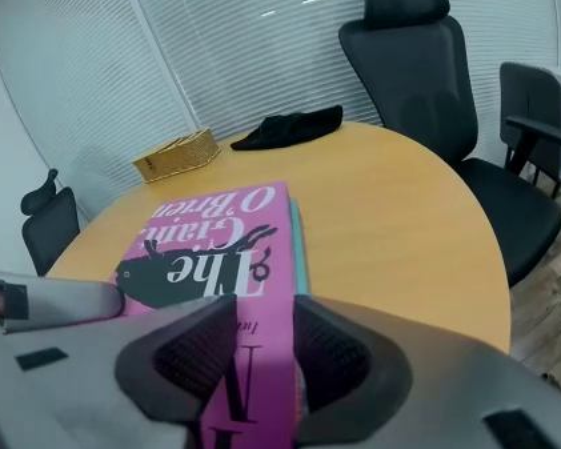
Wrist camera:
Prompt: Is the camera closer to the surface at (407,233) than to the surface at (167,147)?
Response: Yes.

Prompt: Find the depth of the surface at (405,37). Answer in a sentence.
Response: The surface at (405,37) has a depth from the camera of 402mm.

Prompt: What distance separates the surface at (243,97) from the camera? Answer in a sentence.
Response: By my estimate, the surface at (243,97) is 640mm from the camera.

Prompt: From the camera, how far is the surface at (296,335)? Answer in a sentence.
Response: The surface at (296,335) has a depth from the camera of 107mm.

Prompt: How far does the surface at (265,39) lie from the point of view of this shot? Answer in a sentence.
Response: The distance from the camera to the surface at (265,39) is 503mm.

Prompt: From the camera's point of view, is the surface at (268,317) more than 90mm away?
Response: Yes.

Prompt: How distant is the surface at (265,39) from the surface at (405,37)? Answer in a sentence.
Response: distance from the surface at (405,37) to the surface at (265,39) is roughly 459mm

